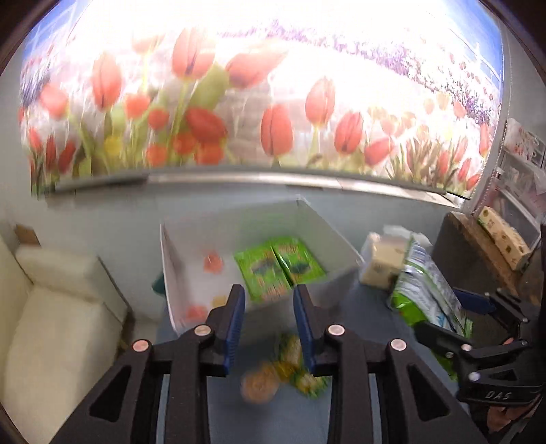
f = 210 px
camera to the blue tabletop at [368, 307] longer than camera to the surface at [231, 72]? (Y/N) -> Y.
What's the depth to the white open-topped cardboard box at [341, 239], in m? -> 0.347 meters.
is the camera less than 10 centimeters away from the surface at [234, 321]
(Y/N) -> Y.
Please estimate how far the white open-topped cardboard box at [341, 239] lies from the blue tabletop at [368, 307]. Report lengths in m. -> 0.160 meters.
